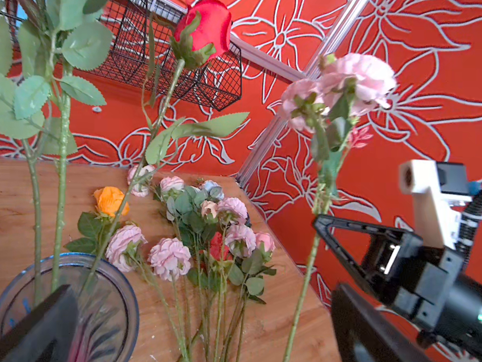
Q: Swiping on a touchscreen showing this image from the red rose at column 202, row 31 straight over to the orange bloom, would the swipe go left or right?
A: left
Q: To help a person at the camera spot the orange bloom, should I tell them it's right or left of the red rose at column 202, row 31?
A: left
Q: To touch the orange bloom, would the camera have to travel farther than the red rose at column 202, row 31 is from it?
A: yes
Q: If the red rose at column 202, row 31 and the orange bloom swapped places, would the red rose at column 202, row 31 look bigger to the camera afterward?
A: no
